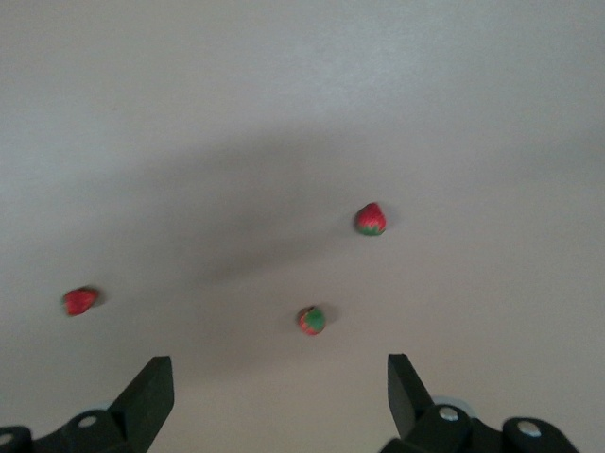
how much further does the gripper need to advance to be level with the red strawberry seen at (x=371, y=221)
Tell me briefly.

25.2 centimeters along the approach axis.

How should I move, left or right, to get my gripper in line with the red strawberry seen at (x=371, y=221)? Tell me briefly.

Right, no doubt.

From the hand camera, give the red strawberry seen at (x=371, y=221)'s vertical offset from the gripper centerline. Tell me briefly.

Just 3.8 centimeters up.

